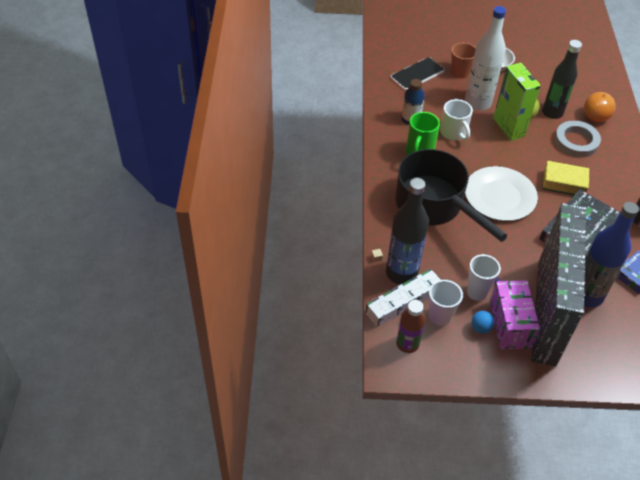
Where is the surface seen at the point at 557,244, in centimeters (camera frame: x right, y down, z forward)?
(49.7, 0.9, 168.5)

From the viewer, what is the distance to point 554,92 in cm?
214.7

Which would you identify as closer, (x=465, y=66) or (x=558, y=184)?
(x=558, y=184)

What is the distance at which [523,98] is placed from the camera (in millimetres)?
2035

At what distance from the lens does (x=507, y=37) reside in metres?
2.432

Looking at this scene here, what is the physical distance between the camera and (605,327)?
5.863 ft

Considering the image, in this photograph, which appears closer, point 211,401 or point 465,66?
point 211,401

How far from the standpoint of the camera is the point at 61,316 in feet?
9.007

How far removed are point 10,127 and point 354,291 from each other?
5.278 feet

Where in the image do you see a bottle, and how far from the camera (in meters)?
[608,256], 1.678 meters

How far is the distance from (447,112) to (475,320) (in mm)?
661

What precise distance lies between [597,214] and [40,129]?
2.309 m

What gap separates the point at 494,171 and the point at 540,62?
500 millimetres

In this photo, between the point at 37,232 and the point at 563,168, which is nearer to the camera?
the point at 563,168

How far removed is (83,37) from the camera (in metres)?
3.694

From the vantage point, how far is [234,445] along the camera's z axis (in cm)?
211.3

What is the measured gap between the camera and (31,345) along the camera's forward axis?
8.764 feet

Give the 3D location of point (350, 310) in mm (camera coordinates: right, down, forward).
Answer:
(106, 245, 2793)
